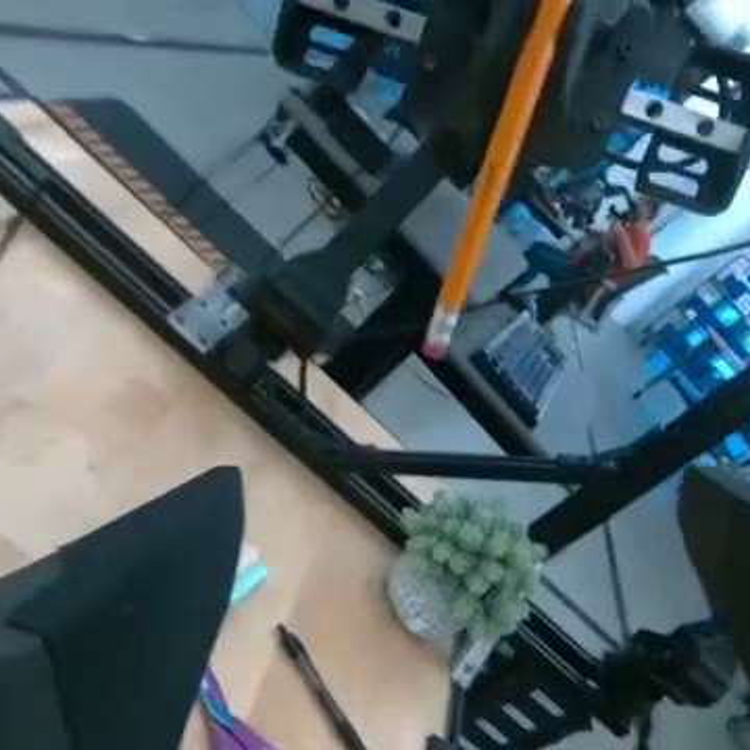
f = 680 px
Distance and direction, both horizontal and vertical, from the gripper's aim to the orange pencil at [540, 42]? Answer: 2.5 centimetres to the right, 7.9 centimetres up
How much more must the gripper move forward for its fingers to be level with the orange pencil at [540, 42]? Answer: Approximately 10.1 centimetres
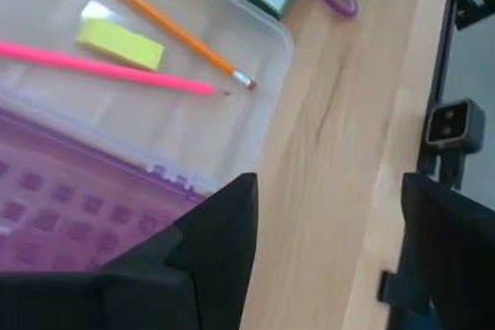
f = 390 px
Distance and direction, both horizontal and vertical, from the gripper's aim to the yellow eraser? Answer: 12.8 centimetres to the left, 2.2 centimetres up
How much more must the gripper move forward for its fingers to be level with the yellow eraser? Answer: Approximately 15.1 centimetres
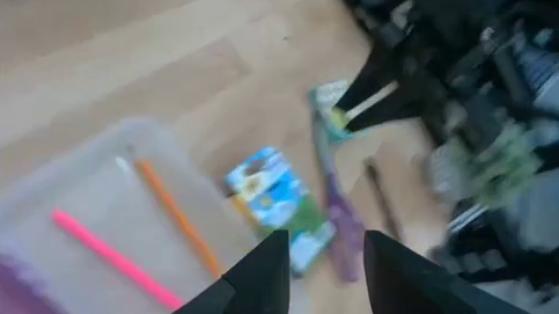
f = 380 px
How much more must the gripper move forward for its fingers to be level with the pink pencil at [64, 219]? Answer: Approximately 13.3 centimetres
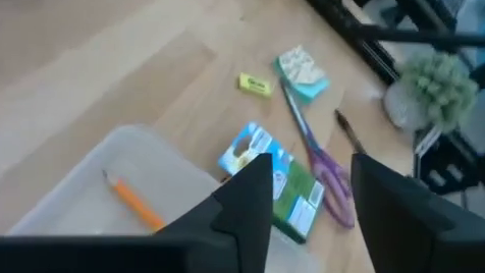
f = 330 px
How much more must the gripper move forward for its fingers to be level with the orange pencil? Answer: Approximately 12.4 centimetres
